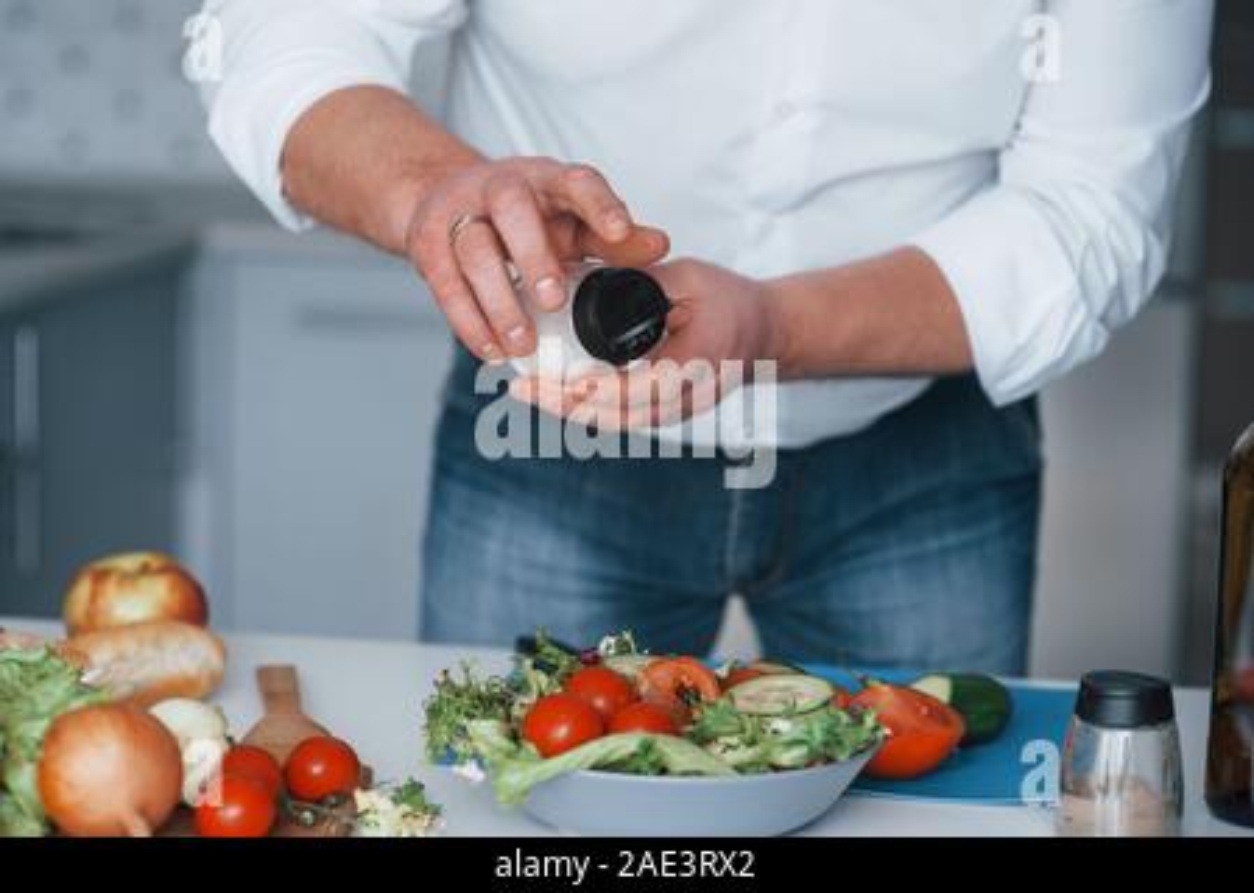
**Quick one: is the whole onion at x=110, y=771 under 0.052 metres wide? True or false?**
false

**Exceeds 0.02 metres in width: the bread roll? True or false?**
true

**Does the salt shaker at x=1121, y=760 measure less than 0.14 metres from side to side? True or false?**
true

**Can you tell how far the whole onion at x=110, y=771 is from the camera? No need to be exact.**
1.6 metres

